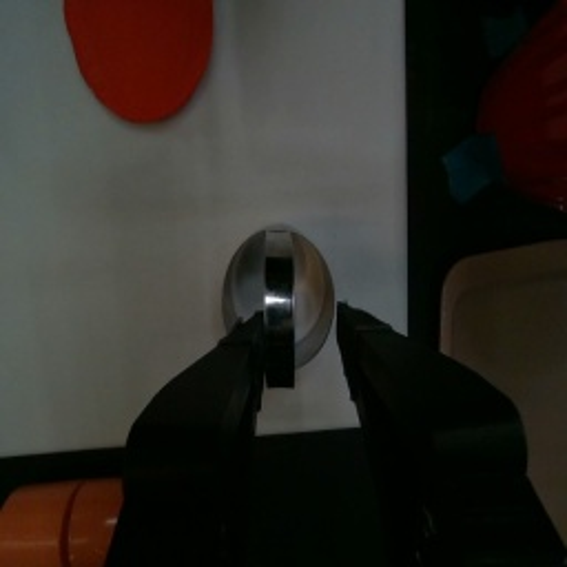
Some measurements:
If you measured straight from the spot at pixel [384, 127] to the spot at pixel [200, 89] with a ruler, what would you get? A rough figure will do. Use a full sentence. Measured point to point, the spot at pixel [384, 127] and the spot at pixel [200, 89] are 4 in apart.
Report the depth value at the spot at pixel [413, 244]. A rough figure will do. Use a full sentence. The spot at pixel [413, 244] has a depth from the camera of 8 in.
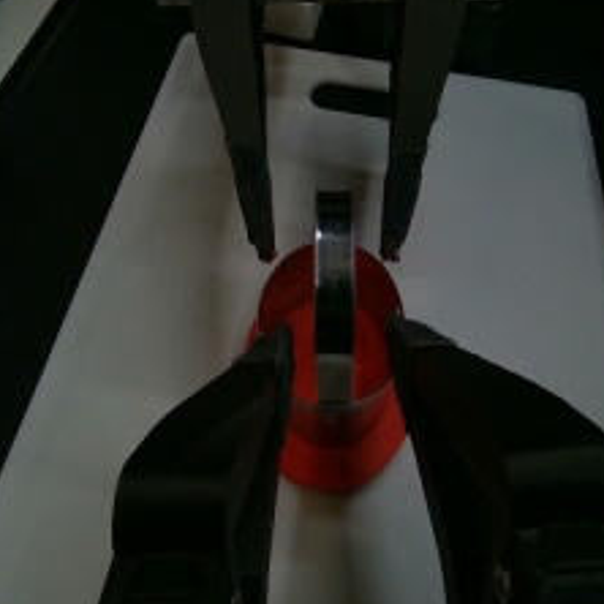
If you measured straight from the spot at pixel [25, 240] to the spot at pixel [352, 142] with a ruler, what would you get? A rough figure will do. Use a full sentence. Measured point to point, the spot at pixel [25, 240] and the spot at pixel [352, 142] are 8 in apart.
Report the depth value at the spot at pixel [189, 501]. A rough figure will do. Use a full sentence. The spot at pixel [189, 501] has a depth from the camera of 3 in.
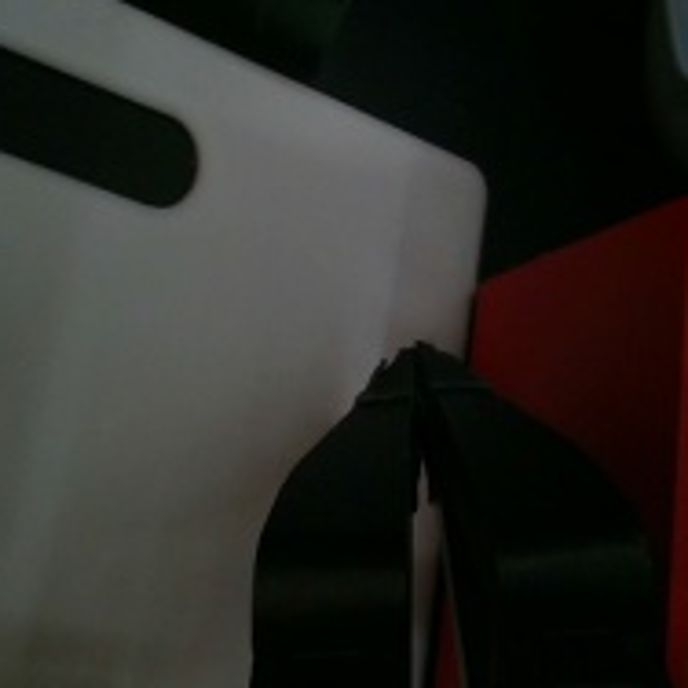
If you measured straight from the spot at pixel [86, 510] to the spot at pixel [276, 247] with a ruler, what would you get? A rough figure will do. Use a full sentence. Measured point to point, the spot at pixel [86, 510] and the spot at pixel [276, 247] are 3 in apart.
Report the depth value at the spot at pixel [422, 283]. A rough figure will do. Use a full sentence. The spot at pixel [422, 283] has a depth from the camera of 8 in.
